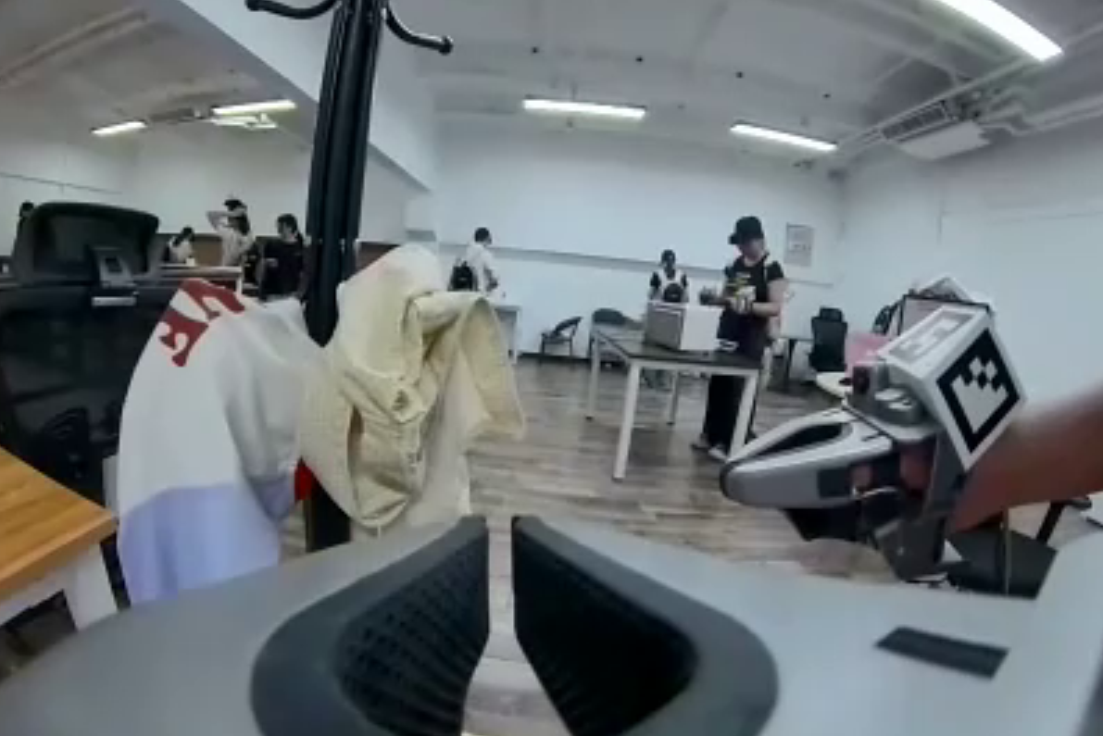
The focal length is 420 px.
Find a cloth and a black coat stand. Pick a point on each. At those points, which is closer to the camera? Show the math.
Cloth: at (412, 379), depth: about 31.8 cm
Black coat stand: at (337, 137), depth: about 36.6 cm
Compare the depths: 31.8 < 36.6
Closer: cloth
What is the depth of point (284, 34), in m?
1.987
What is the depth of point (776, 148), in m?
4.498
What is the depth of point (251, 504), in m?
0.280
